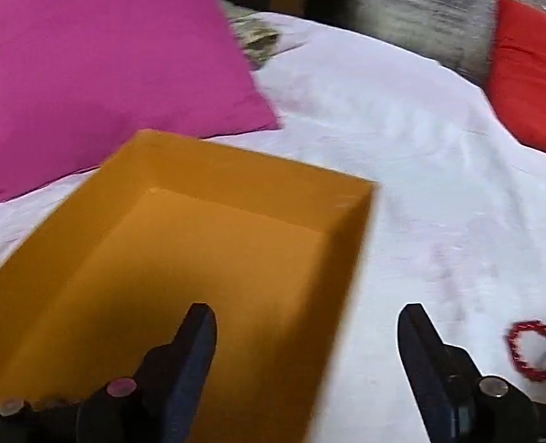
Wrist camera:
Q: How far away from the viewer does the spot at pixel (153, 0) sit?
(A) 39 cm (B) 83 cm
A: A
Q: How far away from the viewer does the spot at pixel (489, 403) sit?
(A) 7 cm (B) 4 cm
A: A
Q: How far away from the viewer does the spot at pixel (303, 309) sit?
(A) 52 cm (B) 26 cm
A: B
